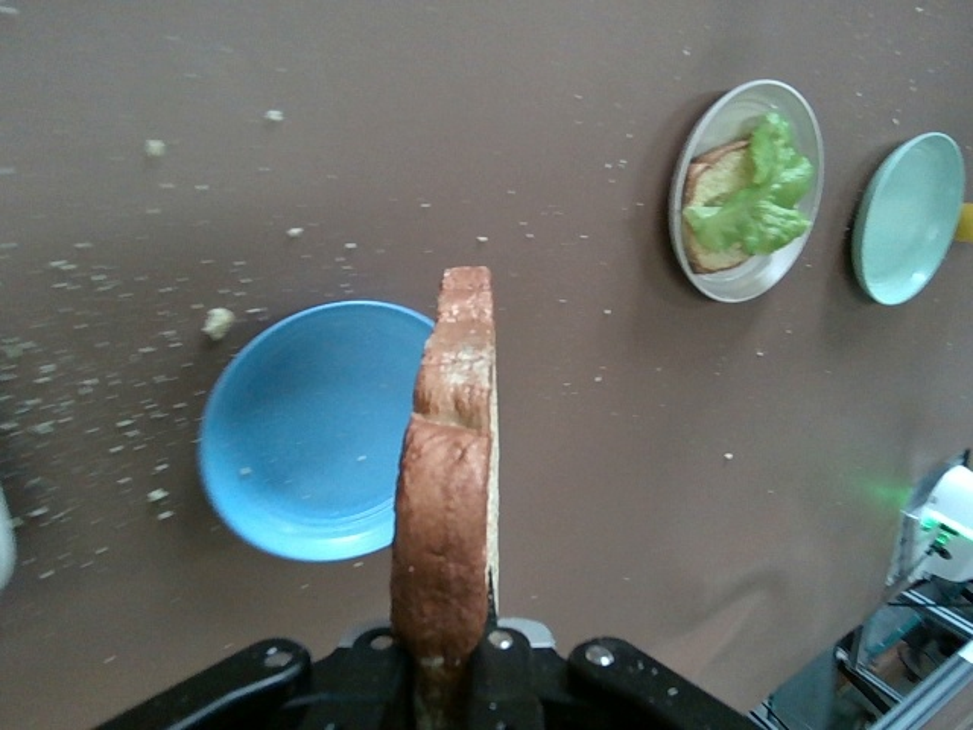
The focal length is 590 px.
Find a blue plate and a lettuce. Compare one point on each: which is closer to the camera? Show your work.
Blue plate: at (306, 417), depth ≈ 41.5 cm
Lettuce: at (757, 219), depth ≈ 53.3 cm
Compare the depths: 41.5 < 53.3
Answer: blue plate
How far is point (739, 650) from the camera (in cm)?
85.5
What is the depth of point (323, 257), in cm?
39.1
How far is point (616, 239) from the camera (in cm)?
51.0
